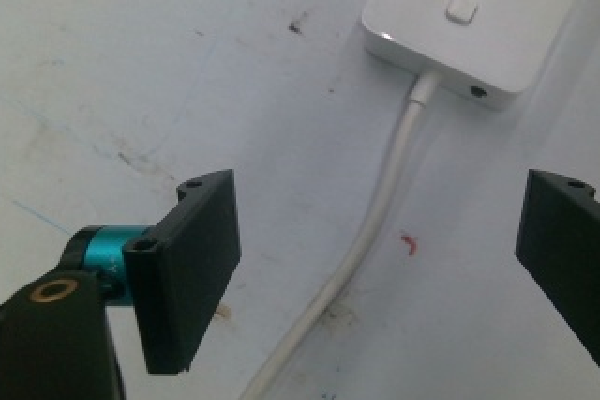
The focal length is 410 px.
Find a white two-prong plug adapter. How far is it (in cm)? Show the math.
Pixel: (465, 21)
Endpoints: (368, 36), (555, 36)
Span in the image = 555 - 368 = 187 px
Physical span ~ 8.5 cm
Depth = focal length * physical span / span in the image = 410 * 8.5 / 187 = 18.6 cm
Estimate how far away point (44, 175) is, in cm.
24.7
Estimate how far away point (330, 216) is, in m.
0.219
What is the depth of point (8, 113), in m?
0.254
